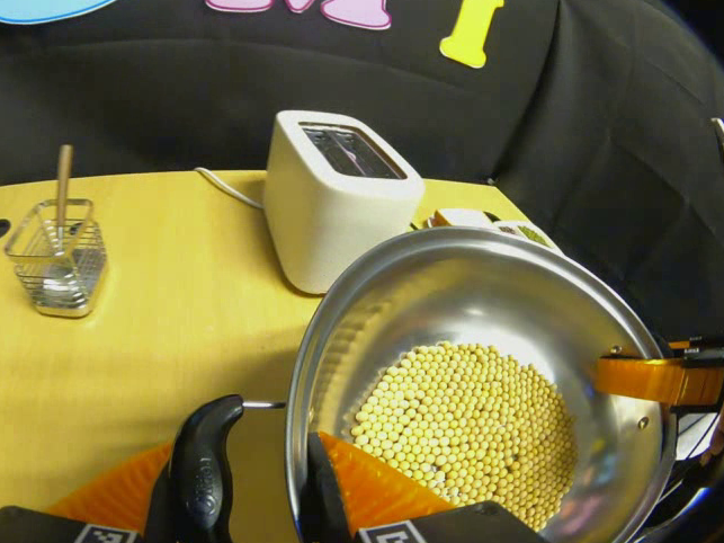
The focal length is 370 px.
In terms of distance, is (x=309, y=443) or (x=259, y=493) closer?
(x=309, y=443)

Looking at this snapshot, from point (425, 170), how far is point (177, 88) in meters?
0.656

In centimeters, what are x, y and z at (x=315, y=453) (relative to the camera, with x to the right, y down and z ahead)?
(-1.2, 7.3, 11.4)

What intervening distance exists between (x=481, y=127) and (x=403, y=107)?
280 mm

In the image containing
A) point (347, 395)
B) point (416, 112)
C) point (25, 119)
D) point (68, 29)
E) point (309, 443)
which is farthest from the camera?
point (416, 112)

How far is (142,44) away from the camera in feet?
1.348

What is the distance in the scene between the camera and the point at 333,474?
0.100 meters

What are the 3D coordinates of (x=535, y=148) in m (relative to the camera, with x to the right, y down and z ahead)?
(0.563, -0.412, 0.962)

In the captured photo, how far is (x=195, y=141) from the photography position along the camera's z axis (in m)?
0.614

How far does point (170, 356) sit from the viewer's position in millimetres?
310

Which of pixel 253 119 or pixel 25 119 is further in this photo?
pixel 253 119

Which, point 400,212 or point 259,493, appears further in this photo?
point 400,212

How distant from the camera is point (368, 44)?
603 millimetres

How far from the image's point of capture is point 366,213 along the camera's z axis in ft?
1.129

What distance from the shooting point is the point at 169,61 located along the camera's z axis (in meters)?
0.463

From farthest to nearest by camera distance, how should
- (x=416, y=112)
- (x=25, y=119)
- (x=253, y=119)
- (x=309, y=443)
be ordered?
(x=416, y=112)
(x=253, y=119)
(x=25, y=119)
(x=309, y=443)

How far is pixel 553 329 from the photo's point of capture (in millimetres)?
262

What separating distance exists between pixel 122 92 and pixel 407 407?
0.669 meters

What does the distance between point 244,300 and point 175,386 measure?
0.466 ft

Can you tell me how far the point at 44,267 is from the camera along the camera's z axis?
0.782ft

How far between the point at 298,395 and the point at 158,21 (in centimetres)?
65.0

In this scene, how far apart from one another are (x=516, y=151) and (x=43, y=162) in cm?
122.3

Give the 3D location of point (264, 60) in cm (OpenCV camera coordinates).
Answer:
(-14.6, -44.2, 54.7)
